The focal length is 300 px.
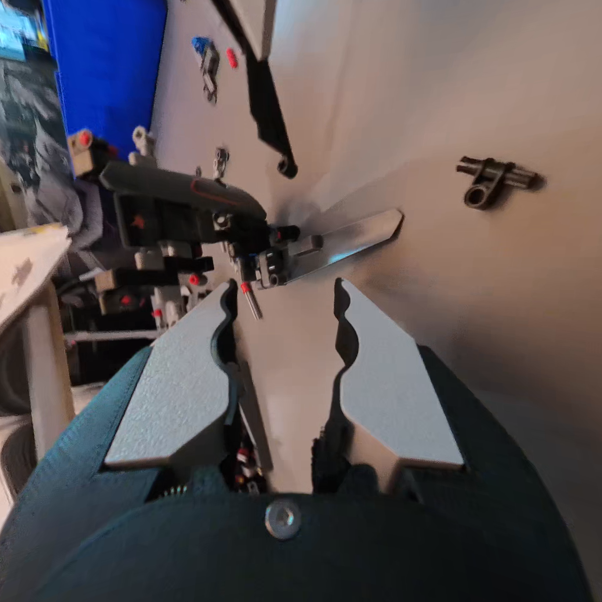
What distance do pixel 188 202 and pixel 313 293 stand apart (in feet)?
0.288

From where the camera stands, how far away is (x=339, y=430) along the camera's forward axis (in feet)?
0.233

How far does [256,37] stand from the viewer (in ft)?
0.356

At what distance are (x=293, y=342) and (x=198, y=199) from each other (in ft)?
0.368

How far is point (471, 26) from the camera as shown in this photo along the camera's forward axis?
4.15 inches

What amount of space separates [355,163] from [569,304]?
0.104 metres

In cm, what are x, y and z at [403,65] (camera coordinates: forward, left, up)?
(12.5, -4.0, 9.4)

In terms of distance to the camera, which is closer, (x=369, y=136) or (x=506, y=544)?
(x=506, y=544)

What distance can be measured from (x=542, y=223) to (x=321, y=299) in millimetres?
109

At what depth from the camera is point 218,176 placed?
26.4 centimetres

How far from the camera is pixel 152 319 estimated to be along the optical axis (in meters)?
0.868

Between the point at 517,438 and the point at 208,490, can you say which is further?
the point at 517,438

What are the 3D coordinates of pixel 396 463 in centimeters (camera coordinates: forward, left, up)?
(6.1, -2.0, -3.4)

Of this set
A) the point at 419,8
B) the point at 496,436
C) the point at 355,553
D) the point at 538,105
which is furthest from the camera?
the point at 419,8

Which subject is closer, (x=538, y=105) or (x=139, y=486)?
(x=139, y=486)

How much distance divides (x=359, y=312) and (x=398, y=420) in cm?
4.6

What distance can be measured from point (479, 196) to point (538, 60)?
38 mm

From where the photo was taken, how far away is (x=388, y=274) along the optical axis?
0.466ft

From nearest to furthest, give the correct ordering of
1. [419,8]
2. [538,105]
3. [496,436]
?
[496,436]
[538,105]
[419,8]

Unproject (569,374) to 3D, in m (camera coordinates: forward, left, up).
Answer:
(0.094, -0.082, -0.023)

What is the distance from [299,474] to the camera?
229mm

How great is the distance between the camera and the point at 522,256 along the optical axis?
0.330 feet

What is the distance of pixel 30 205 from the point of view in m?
0.446
